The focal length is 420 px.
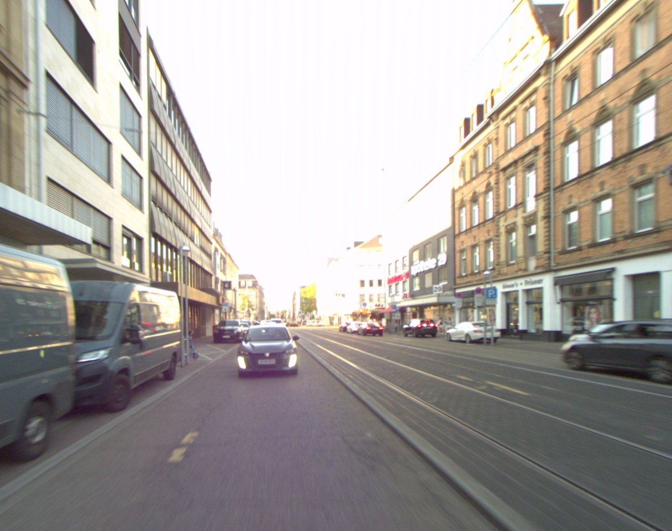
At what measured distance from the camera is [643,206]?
21.9 m

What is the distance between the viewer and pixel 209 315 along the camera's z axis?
44432 millimetres

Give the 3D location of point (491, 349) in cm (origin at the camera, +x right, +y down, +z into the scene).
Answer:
(797, 464, 2353)

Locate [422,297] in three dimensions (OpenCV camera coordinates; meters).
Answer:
(8.25, 3.46, 44.34)

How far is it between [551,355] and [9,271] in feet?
68.7

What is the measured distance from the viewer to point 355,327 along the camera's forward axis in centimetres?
4839

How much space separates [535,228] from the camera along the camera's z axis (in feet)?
97.0

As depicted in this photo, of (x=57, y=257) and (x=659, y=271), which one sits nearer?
(x=57, y=257)

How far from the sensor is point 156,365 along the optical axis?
8.93 metres

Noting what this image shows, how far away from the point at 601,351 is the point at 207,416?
34.3ft

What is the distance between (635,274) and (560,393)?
15.3 metres

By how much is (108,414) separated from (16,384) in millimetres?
2844

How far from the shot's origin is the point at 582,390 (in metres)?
9.62

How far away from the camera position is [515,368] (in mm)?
13338

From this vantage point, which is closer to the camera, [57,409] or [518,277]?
[57,409]

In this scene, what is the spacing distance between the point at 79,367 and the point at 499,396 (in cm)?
780

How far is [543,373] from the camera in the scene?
12472 mm

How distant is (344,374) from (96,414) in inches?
283

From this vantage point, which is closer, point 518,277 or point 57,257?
point 57,257

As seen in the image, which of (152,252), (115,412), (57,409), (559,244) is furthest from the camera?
(559,244)

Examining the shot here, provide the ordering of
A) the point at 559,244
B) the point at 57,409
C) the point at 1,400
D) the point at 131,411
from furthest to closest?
the point at 559,244 > the point at 131,411 > the point at 57,409 > the point at 1,400

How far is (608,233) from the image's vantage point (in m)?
23.9

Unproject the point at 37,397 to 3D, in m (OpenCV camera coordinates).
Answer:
(-3.47, 1.50, 4.27)
